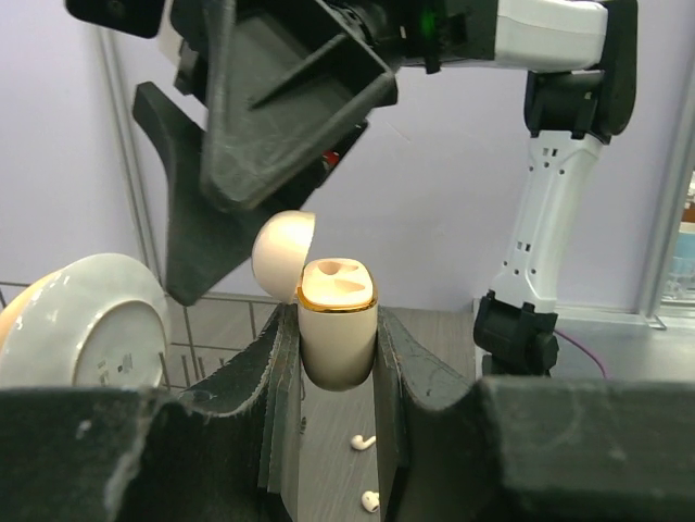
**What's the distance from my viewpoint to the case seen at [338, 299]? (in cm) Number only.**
11.5

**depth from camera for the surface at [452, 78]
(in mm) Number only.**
705

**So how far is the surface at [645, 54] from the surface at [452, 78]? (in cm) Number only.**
28.4

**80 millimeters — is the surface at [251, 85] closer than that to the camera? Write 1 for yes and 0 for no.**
0

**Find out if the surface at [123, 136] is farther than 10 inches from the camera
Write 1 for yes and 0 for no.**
1

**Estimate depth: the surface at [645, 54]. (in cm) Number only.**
63.5

